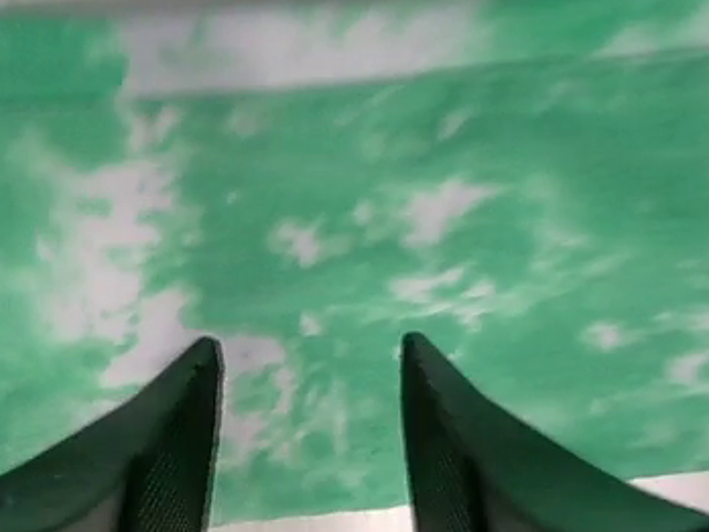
- closer to camera: pixel (366, 104) or pixel (230, 502)?
- Pixel (366, 104).
- Are the camera and pixel (126, 258) separated by more than 500 millimeters? Return a boolean.
- False
- which is nearer, the trousers at (606, 208) or pixel (194, 528)
- Pixel (194, 528).
- Is pixel (429, 522) or pixel (466, 175) the nearer one?
- Pixel (429, 522).
